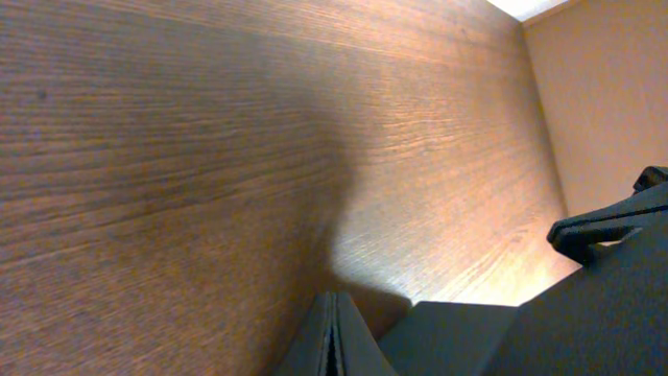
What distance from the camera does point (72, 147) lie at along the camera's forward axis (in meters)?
0.139

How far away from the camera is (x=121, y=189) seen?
14.9 cm

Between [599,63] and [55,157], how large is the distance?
37.48 inches

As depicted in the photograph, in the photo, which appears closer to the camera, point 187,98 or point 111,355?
point 111,355

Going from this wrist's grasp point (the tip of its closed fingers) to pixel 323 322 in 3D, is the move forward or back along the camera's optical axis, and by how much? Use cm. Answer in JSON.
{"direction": "back", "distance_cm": 2.2}

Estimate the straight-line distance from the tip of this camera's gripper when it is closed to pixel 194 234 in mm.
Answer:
102

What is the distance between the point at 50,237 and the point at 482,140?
1.566 feet

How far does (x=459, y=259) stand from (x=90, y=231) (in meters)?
0.333

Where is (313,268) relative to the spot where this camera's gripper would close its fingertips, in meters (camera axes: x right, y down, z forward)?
(-0.013, 0.018, 0.125)

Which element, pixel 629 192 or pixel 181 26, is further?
pixel 629 192

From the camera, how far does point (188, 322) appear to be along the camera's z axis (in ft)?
0.525

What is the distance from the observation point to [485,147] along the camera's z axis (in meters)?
0.477

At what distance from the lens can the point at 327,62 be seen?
0.867ft

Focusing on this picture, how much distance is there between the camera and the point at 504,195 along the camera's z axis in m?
0.501

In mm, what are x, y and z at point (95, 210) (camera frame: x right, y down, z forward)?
(-101, 9, 141)

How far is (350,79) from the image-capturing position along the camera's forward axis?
28.1 cm

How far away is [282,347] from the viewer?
194 millimetres

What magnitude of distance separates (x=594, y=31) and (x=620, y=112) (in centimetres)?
18.4

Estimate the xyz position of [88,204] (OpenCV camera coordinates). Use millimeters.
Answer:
(-103, 6, 140)

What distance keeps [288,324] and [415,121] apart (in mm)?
237

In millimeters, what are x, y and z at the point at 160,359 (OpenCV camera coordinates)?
(-78, 76, 149)

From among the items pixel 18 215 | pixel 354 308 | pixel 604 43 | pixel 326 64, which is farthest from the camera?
pixel 604 43

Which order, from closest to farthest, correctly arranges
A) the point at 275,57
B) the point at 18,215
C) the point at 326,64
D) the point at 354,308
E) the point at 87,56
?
the point at 354,308 → the point at 18,215 → the point at 87,56 → the point at 275,57 → the point at 326,64

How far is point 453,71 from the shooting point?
44.3cm

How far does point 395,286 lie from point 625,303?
156 mm

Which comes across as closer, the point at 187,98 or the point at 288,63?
the point at 187,98

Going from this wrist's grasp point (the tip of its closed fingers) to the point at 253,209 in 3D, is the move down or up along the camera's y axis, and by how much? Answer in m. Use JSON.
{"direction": "up", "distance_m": 0.022}
